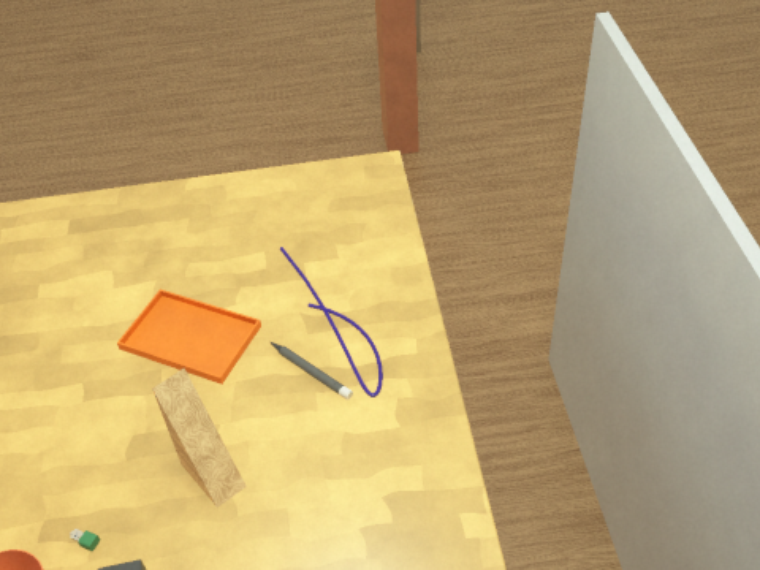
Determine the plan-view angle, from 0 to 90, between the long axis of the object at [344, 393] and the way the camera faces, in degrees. 47
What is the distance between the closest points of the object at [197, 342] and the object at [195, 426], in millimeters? 96
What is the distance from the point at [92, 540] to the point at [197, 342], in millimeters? 316
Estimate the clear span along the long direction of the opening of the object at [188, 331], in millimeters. 163
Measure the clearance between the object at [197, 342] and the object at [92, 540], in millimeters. 254
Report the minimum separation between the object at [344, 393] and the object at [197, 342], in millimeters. 28
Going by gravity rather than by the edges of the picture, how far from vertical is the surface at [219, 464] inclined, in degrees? 27
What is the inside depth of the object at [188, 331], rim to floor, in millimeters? 11
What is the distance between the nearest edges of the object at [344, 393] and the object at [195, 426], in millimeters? 159
